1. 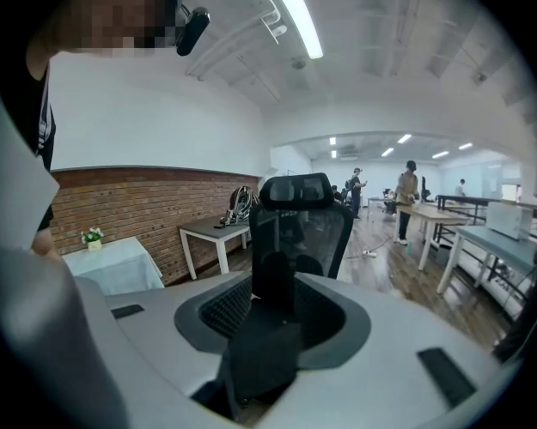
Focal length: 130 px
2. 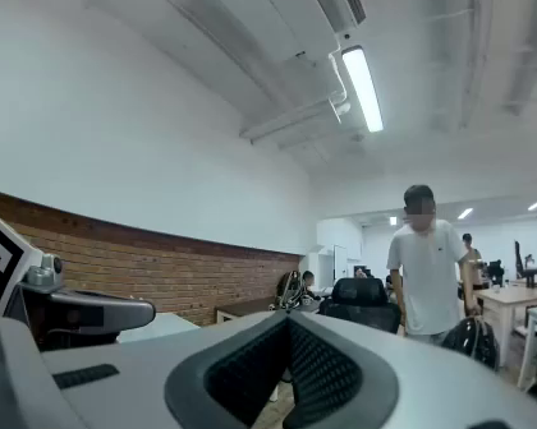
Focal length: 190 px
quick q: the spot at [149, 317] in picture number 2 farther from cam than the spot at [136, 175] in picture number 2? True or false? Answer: false
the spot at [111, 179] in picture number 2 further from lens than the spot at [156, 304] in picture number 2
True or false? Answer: false
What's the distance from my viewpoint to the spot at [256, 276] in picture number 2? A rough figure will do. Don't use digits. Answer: two hundred forty-two centimetres
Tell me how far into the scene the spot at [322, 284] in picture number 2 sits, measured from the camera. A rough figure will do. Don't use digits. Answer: three hundred sixty-nine centimetres
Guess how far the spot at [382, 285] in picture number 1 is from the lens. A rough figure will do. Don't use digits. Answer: one hundred nine centimetres
